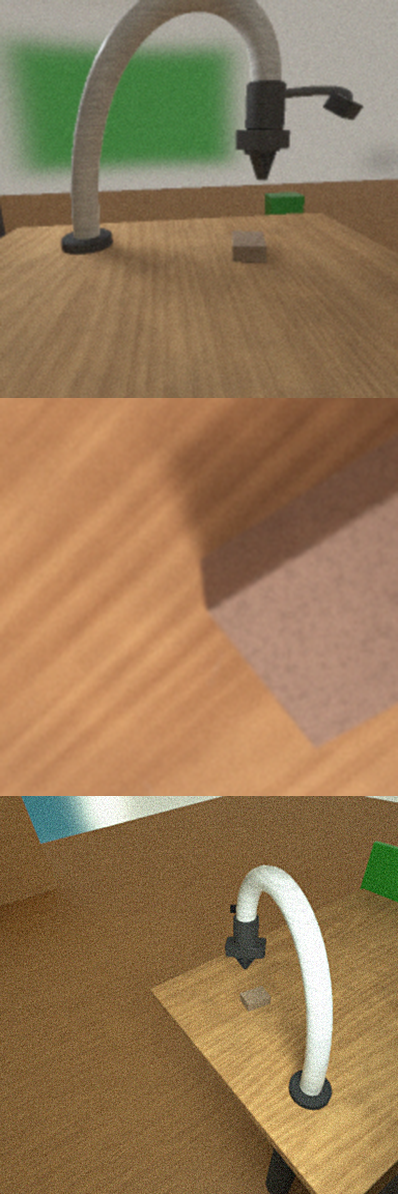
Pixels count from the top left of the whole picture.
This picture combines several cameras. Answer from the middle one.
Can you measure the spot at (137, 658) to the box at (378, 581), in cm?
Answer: 7.5 centimetres
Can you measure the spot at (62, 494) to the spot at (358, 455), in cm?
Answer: 7.5 centimetres
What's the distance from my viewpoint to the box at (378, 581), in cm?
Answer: 21.5 centimetres
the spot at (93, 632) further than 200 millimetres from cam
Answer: yep
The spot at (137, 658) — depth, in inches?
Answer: 10.1 inches
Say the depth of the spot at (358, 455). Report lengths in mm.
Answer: 230 millimetres
